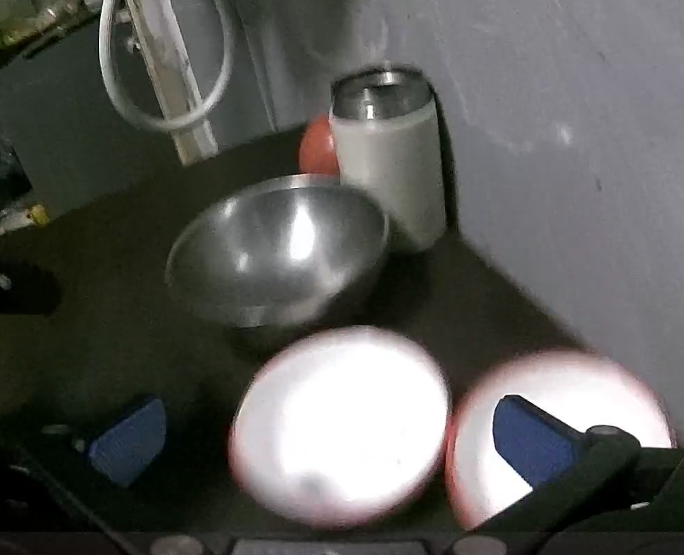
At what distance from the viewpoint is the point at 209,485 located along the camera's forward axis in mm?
236

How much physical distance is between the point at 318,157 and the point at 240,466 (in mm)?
244

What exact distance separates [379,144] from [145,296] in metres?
0.204

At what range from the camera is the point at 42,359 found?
0.332 meters

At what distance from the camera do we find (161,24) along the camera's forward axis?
676mm

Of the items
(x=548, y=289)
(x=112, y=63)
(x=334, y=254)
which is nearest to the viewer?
(x=548, y=289)

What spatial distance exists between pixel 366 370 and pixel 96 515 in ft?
0.582

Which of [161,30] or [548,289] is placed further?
[161,30]

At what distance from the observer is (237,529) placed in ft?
0.704

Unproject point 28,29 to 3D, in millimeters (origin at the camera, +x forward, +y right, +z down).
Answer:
(1542, -1194, -945)

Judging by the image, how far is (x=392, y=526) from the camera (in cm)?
20.5

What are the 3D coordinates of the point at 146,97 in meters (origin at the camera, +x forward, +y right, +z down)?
(1.056, -0.438, -0.404)

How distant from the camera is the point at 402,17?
0.308 m

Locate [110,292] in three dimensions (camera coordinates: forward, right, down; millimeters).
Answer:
(382, -184, 12)

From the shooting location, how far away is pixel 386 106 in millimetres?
294

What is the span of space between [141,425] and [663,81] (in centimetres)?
20.3

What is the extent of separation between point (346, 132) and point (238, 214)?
0.294 ft

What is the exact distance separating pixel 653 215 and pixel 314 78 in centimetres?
41.4

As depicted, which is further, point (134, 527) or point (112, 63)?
point (112, 63)

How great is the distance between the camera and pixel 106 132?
3.527 ft

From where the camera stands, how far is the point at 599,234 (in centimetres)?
22.6

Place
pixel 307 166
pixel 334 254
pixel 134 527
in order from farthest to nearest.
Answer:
1. pixel 307 166
2. pixel 334 254
3. pixel 134 527
